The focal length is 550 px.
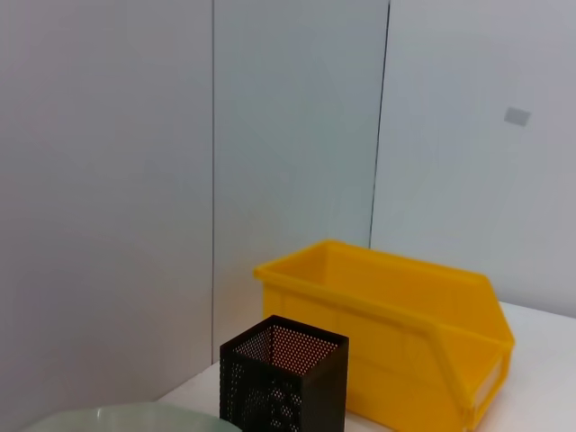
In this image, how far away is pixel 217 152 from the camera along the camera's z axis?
548mm

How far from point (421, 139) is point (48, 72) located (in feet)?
1.897

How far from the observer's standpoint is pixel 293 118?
65.4 centimetres

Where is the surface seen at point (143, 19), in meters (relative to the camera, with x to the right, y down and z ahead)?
(-0.113, -0.163, 0.452)

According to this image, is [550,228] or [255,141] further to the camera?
[550,228]

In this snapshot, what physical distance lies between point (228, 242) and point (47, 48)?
0.873ft

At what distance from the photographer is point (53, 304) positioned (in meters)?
0.422

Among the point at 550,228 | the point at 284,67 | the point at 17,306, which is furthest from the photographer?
the point at 550,228

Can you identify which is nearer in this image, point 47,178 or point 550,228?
point 47,178

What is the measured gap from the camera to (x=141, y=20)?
0.451 metres

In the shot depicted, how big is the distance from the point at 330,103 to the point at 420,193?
0.739ft

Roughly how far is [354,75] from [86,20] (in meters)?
0.434

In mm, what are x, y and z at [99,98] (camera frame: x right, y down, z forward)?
(-141, -93, 428)

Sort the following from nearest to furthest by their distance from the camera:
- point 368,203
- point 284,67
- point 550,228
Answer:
1. point 284,67
2. point 550,228
3. point 368,203

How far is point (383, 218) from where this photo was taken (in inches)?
34.67

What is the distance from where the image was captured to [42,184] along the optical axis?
39.8cm

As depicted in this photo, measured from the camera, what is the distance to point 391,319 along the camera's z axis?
0.449 meters

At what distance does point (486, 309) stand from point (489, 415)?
0.099 meters

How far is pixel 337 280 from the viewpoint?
620mm

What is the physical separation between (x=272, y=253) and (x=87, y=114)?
0.984 ft

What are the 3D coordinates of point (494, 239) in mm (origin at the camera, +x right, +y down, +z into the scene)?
(311, 32, 808)

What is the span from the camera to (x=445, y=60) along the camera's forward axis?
79.5 cm
